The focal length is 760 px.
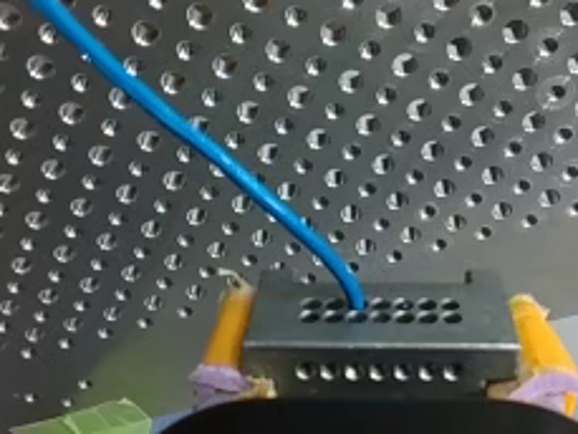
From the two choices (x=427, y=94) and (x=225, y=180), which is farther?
(x=225, y=180)

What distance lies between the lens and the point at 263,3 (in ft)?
0.848

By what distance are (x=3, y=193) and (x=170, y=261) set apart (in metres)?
0.071

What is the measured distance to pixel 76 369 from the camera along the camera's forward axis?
1.264ft

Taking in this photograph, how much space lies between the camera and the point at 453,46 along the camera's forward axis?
0.874 ft

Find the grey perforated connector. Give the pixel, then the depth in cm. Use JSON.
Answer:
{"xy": [374, 359], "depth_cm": 11.3}

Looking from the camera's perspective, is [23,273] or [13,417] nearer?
[23,273]

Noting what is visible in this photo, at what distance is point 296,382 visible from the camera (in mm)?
118

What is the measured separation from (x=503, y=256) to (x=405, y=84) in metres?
0.101

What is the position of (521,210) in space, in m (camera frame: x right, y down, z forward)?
(0.097, -0.003, 0.311)

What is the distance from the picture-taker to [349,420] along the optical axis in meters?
0.082

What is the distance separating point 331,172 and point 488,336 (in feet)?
0.649

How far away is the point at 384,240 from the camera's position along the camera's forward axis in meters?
0.324

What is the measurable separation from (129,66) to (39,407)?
0.211 meters

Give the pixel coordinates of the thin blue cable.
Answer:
(165,114)

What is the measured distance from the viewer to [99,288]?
0.348m

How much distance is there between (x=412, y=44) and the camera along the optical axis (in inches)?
10.34

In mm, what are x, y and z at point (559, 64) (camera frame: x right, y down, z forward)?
(97, -55, 265)
